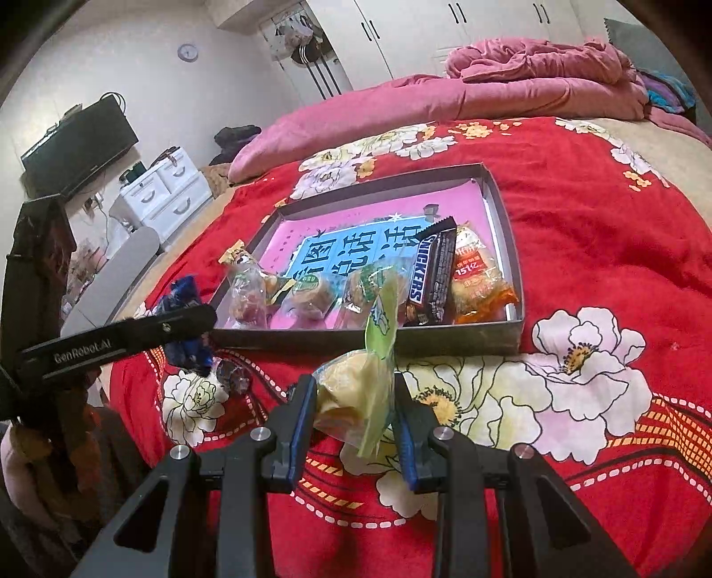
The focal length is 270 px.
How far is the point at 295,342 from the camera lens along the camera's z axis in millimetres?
210

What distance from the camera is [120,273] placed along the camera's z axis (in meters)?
0.972

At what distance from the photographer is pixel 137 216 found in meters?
1.075

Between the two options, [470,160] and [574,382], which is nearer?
[574,382]

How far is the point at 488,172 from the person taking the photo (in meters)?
0.239

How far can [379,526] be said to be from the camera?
115 mm

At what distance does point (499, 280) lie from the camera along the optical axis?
157 mm

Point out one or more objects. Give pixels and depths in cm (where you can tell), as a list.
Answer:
- orange packet (479,279): 16.4 cm
- small dark foil-wrapped sweet (234,375): 23.2 cm
- red flowered blanket (600,266)
- TV (80,142)
- tray (446,342): 16.2 cm

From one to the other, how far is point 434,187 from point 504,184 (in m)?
0.087

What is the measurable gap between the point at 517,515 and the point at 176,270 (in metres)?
0.617

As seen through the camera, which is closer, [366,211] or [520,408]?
[520,408]

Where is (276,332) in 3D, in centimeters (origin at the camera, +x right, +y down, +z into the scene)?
(-6.0, 1.7, 20.8)

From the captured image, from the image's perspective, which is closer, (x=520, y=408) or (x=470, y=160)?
(x=520, y=408)

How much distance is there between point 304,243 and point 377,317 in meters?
0.250

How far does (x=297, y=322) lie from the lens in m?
0.249

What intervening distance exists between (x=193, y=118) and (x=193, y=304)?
8.113 feet

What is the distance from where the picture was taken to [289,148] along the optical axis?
650 mm

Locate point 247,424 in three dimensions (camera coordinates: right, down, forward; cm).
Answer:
(-8.6, 9.3, 20.0)
